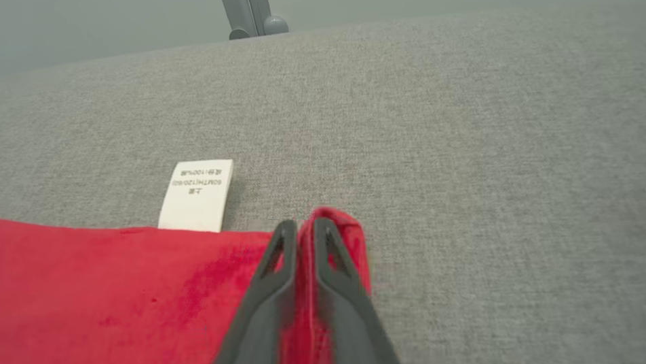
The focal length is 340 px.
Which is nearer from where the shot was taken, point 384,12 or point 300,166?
point 300,166

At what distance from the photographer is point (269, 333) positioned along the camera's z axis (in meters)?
0.065

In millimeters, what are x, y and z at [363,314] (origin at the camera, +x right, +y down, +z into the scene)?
(8, 27, 68)

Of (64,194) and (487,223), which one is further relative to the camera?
(64,194)

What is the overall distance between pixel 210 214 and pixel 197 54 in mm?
173

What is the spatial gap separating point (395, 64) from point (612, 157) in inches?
4.60

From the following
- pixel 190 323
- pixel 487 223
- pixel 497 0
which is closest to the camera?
pixel 190 323

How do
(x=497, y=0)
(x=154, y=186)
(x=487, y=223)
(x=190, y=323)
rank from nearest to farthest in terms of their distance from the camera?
(x=190, y=323) < (x=487, y=223) < (x=154, y=186) < (x=497, y=0)

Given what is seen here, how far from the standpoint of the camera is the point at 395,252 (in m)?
0.126

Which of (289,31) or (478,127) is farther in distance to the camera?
(289,31)

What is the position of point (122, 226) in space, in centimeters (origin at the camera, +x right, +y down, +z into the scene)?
(-9.0, 2.0, 14.2)

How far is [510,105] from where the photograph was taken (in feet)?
0.576

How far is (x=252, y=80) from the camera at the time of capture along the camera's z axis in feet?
0.703

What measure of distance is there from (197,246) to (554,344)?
0.402 ft

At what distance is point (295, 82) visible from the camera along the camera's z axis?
20.8 cm

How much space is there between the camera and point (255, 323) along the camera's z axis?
66 mm

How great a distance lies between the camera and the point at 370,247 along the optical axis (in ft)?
0.418

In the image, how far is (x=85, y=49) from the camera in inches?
22.86

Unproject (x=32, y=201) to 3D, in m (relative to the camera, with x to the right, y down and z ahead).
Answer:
(-0.149, 0.010, 0.158)

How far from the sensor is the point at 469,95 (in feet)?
0.604

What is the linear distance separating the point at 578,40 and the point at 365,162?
0.163 m

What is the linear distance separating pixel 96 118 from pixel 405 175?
0.191 meters

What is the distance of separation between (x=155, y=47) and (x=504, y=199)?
620 mm
